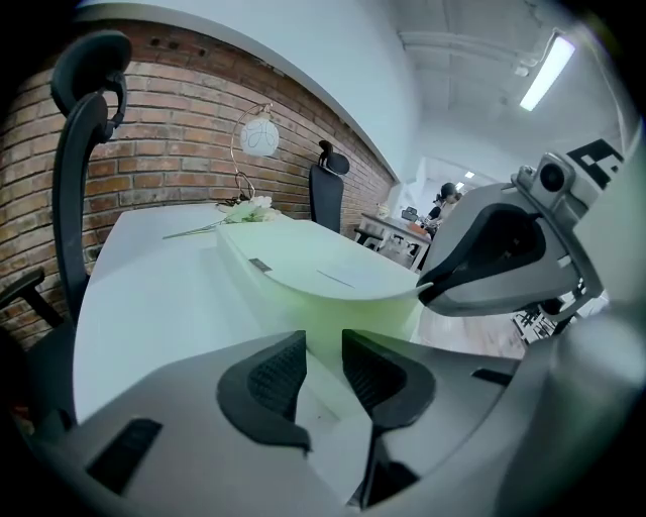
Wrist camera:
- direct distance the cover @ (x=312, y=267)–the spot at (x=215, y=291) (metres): 0.143
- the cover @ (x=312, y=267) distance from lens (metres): 0.165
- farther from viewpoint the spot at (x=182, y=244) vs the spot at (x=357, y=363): spot at (x=182, y=244)
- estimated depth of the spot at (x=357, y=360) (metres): 0.079
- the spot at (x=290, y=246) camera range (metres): 0.197
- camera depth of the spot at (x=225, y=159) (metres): 0.525
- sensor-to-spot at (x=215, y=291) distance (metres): 0.183
